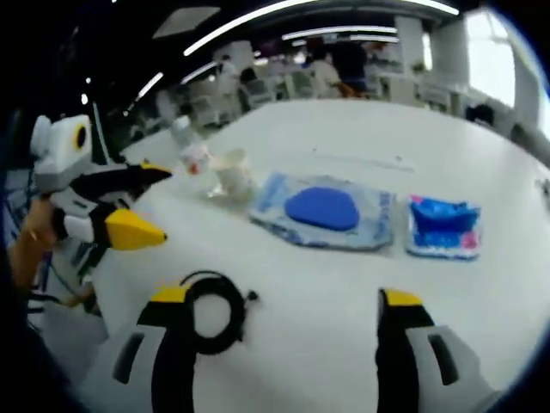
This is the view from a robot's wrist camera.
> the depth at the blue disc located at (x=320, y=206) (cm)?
26.1
